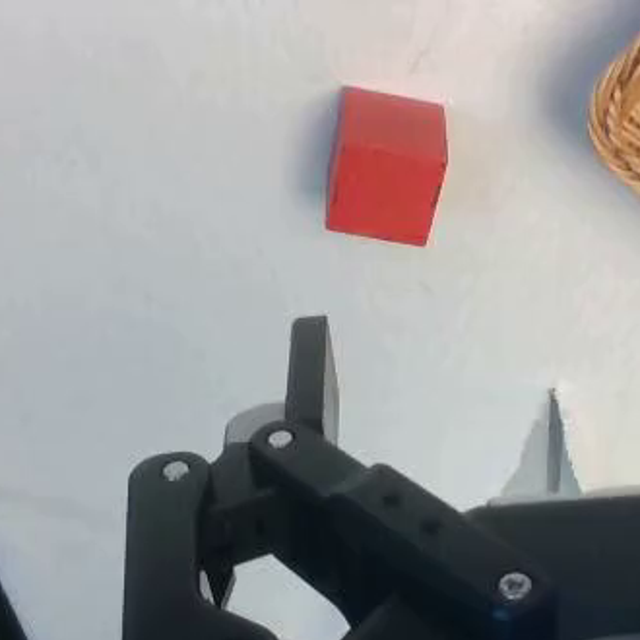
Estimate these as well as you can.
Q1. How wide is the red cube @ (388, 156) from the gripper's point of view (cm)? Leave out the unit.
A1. 5

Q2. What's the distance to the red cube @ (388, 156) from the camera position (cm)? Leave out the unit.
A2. 53

